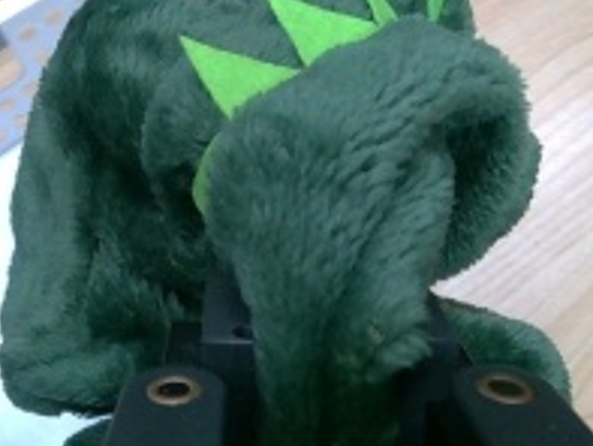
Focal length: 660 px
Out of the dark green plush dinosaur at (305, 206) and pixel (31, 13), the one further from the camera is pixel (31, 13).
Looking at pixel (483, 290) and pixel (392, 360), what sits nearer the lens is pixel (392, 360).
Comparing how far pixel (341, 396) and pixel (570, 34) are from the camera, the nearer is pixel (341, 396).
